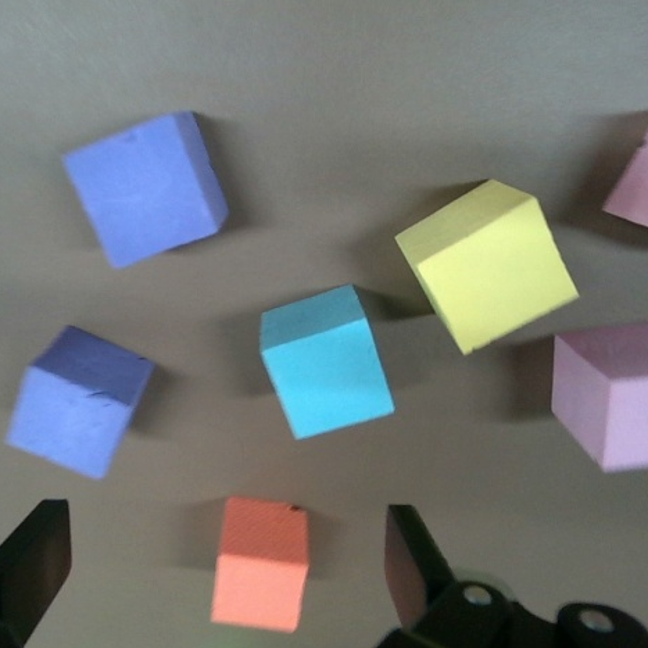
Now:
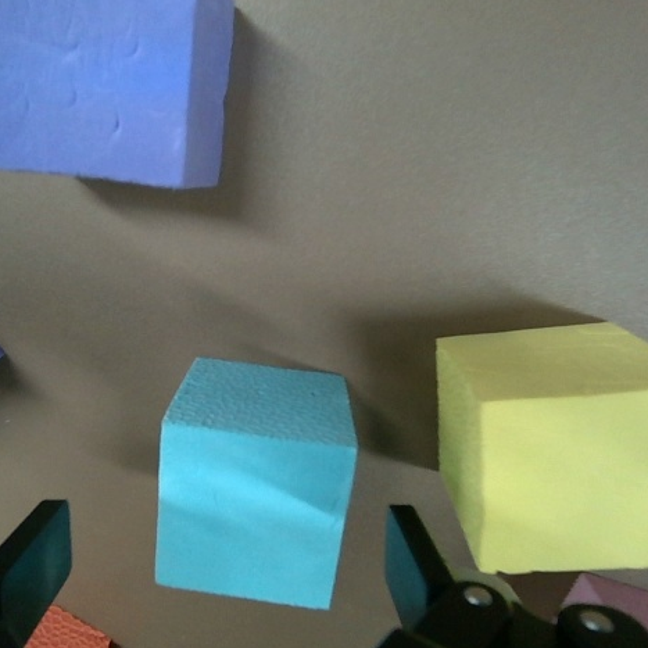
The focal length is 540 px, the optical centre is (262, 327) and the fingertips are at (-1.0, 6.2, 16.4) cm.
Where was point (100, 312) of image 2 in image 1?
[197, 314]
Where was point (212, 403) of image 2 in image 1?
[282, 331]
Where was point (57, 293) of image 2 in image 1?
[168, 315]
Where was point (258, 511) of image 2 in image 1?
[331, 375]
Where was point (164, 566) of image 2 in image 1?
[298, 427]
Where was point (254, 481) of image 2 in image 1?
[321, 359]
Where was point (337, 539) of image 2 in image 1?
[380, 371]
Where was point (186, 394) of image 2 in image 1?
[267, 333]
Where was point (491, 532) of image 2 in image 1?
[457, 330]
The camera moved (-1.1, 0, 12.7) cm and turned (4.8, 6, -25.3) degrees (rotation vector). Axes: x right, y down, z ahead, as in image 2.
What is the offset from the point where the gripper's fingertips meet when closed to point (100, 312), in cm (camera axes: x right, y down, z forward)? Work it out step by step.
In image 1: (197, 314)
Lens distortion: small
Without the rotation = (197, 314) rotated by (-4.8, -6, 25.3) degrees = (143, 319)
Disparity in x = 143 - 100 = 43 px
Pixels from centre = 143 - 262 = -119 px
Depth = (focal length · move right - pixels from centre · move ahead) / disparity = (540 · (-1.1) - (-119) · 12.7) / 43 = (-594 - (-1511.3)) / 43 = 917.3 / 43 = 21.3 cm
Right of the camera = (x - centre x) · depth / focal length = (100 - 262) · 21.3 / 540 = -6.4 cm
Down from the camera = (y - centre y) · depth / focal length = (312 - 327) · 21.3 / 540 = -0.6 cm
Offset = (right, down, depth) - fingertips = (-6.4, -0.6, 21.3) - (-1.0, 6.2, 16.4) = (-5.4, -6.8, 4.9) cm
Would the fingertips close on that exact spot? no
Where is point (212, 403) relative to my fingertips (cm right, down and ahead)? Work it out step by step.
In image 1: (282, 331)
Lens distortion: small
Without the rotation = (282, 331) rotated by (-4.8, -6, 25.3) degrees = (214, 371)
Disparity in y = 371 - 403 = -32 px
Pixels from centre = 371 - 327 = 44 px
Depth = (focal length · move down - pixels from centre · move ahead) / disparity = (540 · 0 - 44 · 12.7) / (-32) = (0 - 558.8) / (-32) = -558.8 / (-32) = 17.5 cm
Right of the camera = (x - centre x) · depth / focal length = (212 - 262) · 17.5 / 540 = -1.6 cm
Down from the camera = (y - centre y) · depth / focal length = (403 - 327) · 17.5 / 540 = 2.5 cm
Offset = (right, down, depth) - fingertips = (-1.6, 2.5, 17.5) - (-1.0, 6.2, 16.4) = (-0.6, -3.7, 1.1) cm
Would the fingertips close on that exact spot? no
